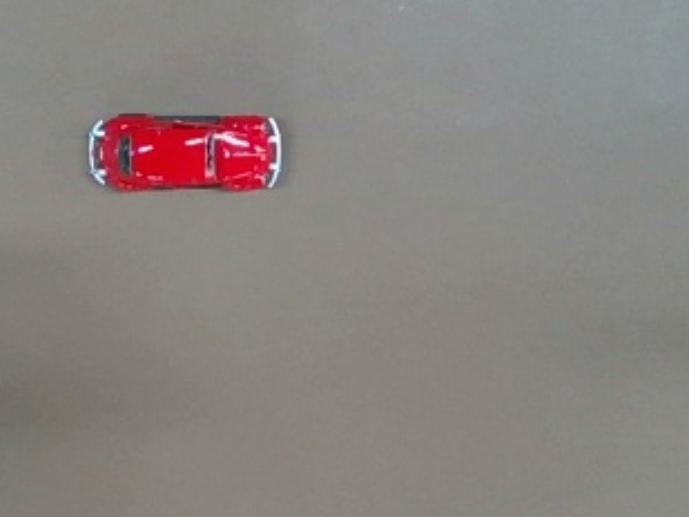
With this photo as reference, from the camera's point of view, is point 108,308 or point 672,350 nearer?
point 108,308

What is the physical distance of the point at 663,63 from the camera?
0.56 m

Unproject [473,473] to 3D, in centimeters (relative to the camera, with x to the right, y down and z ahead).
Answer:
(8.6, 14.6, 60.8)

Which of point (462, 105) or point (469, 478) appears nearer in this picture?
point (462, 105)

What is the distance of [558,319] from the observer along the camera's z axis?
0.59m

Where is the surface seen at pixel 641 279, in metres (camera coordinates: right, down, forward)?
(0.188, 0.014, 0.590)

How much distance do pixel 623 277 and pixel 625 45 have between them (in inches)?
5.76

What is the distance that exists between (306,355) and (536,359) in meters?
0.15

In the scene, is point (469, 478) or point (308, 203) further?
point (469, 478)

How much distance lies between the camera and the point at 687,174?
57.6 cm

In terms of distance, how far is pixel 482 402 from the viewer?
1.956ft

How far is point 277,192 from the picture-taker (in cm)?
54.5

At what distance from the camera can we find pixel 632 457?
2.035ft

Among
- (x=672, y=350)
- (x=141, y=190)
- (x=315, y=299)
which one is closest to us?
(x=141, y=190)

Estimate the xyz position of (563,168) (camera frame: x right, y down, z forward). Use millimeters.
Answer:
(134, -57, 564)

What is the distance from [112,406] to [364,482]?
7.05 inches

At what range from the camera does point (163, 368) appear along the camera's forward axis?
1.843ft

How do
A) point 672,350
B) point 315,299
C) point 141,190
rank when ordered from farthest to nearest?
point 672,350, point 315,299, point 141,190

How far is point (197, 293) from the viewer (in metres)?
0.55

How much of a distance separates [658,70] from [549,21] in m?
0.07

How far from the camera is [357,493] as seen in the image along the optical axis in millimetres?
601

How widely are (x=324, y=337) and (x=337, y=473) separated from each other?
9.8 cm

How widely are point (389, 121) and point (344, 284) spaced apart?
0.351 feet
